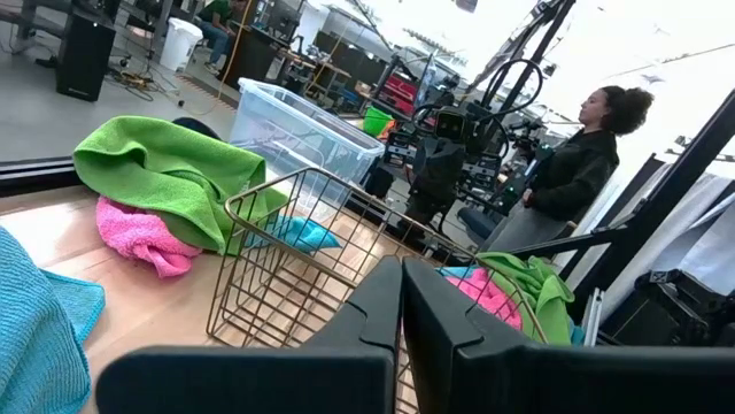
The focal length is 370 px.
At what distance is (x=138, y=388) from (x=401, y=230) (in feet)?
2.42

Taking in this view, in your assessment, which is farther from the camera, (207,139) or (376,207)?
(376,207)

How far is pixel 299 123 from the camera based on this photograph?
22.73 inches

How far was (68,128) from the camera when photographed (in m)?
2.36

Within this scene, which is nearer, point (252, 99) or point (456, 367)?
point (456, 367)

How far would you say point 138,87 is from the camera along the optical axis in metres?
3.72

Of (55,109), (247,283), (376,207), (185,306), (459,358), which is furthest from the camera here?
(55,109)

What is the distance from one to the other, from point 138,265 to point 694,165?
83.4 centimetres

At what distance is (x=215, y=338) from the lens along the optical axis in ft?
1.04

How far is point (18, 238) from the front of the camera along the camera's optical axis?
1.009 ft

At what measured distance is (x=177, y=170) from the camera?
16.37 inches

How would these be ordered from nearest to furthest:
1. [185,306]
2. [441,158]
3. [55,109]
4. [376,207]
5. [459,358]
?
[459,358]
[185,306]
[441,158]
[376,207]
[55,109]

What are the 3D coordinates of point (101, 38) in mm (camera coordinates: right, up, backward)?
(-2000, 1279, -2743)

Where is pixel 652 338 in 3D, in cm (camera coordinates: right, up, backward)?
(194.1, -88.0, -252.0)

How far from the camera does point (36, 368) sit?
0.20m

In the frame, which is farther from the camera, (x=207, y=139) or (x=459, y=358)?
(x=207, y=139)

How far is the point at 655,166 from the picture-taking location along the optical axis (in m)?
3.57

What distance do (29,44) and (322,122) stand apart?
3.86 metres

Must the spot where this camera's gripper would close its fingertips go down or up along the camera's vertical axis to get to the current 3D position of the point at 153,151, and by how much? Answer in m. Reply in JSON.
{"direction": "up", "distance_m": 0.087}

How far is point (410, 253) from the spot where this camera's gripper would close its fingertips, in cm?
61.8

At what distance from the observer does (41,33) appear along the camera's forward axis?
126.97 inches

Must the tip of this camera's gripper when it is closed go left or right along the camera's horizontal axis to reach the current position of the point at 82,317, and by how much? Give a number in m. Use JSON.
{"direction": "left", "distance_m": 0.216}

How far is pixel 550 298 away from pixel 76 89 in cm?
356.6

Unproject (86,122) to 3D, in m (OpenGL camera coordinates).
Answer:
(-1.969, 0.609, -2.558)

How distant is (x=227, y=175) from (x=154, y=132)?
0.09m

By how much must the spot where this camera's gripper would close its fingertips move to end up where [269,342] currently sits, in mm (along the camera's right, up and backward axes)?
(-103, -102, -232)

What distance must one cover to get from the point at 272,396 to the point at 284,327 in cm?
35.7
